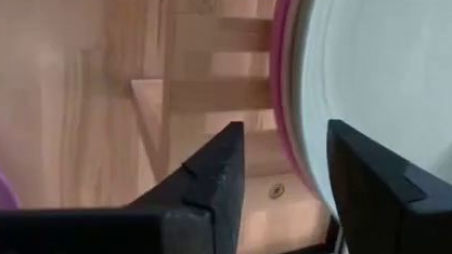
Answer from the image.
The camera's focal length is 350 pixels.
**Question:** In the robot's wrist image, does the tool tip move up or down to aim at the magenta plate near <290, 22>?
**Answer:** up

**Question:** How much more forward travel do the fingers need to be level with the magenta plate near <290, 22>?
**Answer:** ~0.8 in

